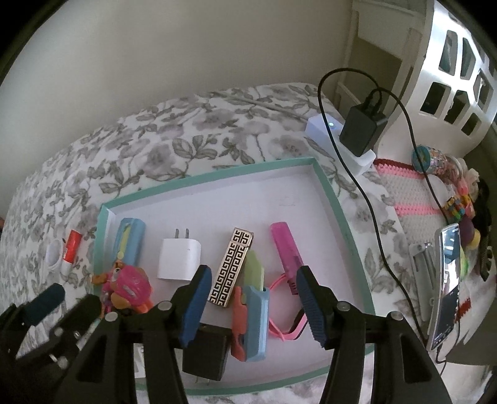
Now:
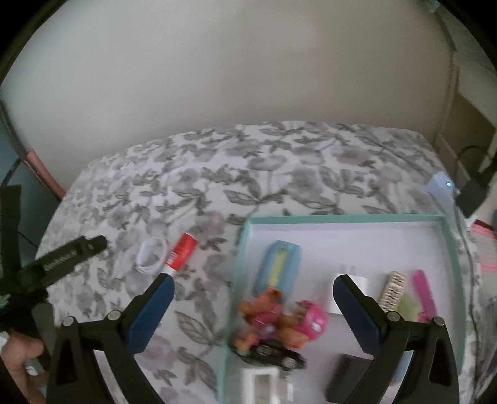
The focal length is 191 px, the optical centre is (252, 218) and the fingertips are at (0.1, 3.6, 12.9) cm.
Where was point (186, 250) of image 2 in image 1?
[73, 244]
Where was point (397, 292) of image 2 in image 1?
[239, 251]
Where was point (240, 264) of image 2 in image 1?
[99, 246]
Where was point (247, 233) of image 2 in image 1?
[105, 218]
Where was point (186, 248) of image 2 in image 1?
[73, 242]
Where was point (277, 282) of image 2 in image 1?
[123, 255]
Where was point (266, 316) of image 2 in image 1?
[105, 284]
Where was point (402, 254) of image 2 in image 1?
[259, 207]
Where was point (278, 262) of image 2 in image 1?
[124, 237]
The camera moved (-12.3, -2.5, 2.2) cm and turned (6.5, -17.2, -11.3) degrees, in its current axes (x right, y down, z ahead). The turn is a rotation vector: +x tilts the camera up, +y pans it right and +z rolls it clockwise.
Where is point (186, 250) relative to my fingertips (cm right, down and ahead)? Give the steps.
In image 1: (73, 244)
Lens distortion: too large to triangulate
Depth ≈ 23.9 cm
Right of the camera ≈ -8.6 cm
Down from the camera ≈ 4.2 cm
Offset = (right, down, depth) - fingertips = (-8.6, 4.2, 23.9) - (0.1, 3.6, 12.9) = (-8.7, 0.6, 11.0) cm
Would the fingertips close on that exact spot? no
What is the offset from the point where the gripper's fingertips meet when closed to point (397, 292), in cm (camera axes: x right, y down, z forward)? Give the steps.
In image 1: (239, 251)
Lens distortion: too large to triangulate
Depth ≈ 15.1 cm
Right of the camera ≈ 15.7 cm
Down from the camera ≈ 7.9 cm
Offset = (right, down, depth) - fingertips = (15.7, 7.9, 15.1) - (0.1, 3.6, 12.9) = (15.6, 4.3, 2.2) cm
Would the fingertips close on that exact spot? no
